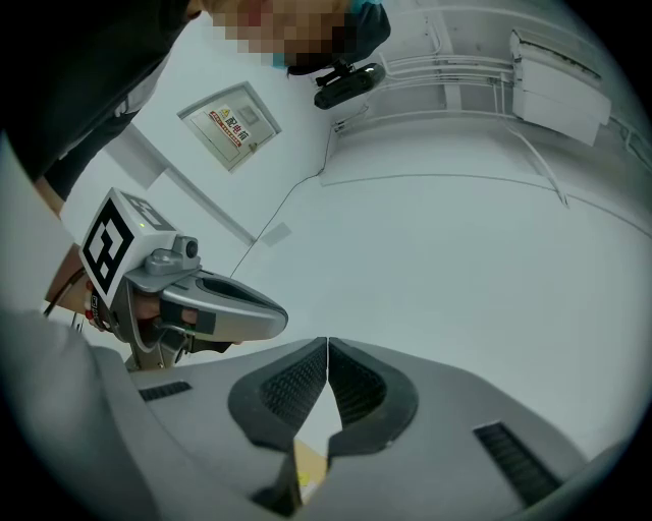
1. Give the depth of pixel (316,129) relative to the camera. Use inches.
About 48.0 inches.
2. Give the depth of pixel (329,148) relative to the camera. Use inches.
About 54.8 inches.
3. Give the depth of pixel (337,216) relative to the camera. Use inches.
About 35.4 inches.
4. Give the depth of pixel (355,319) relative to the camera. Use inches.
About 21.7 inches.
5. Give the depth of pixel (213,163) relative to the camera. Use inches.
About 25.1 inches.
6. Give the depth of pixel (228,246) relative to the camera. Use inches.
About 33.3 inches.
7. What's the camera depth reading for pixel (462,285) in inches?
About 17.1 inches.
